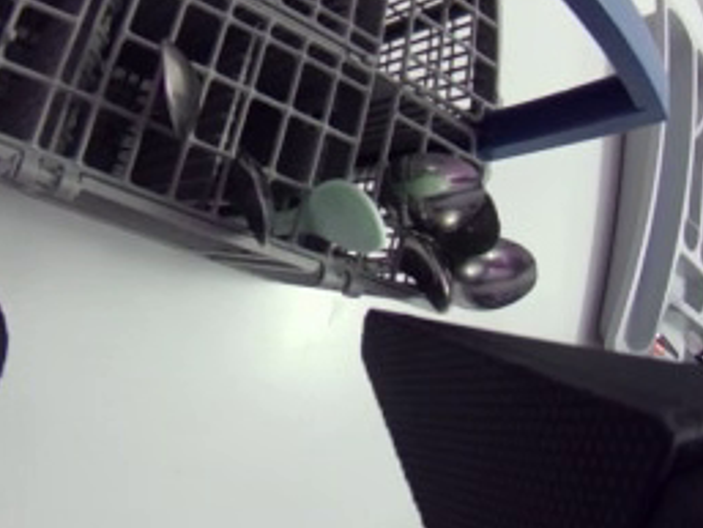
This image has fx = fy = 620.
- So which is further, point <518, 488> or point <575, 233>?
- point <575, 233>
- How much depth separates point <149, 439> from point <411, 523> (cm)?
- 12.1 cm
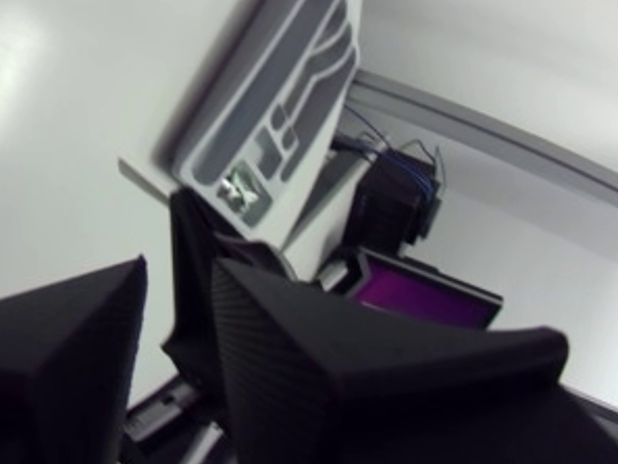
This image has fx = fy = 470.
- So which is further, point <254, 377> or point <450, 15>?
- point <450, 15>
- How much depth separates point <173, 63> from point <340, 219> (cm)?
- 100.7 cm
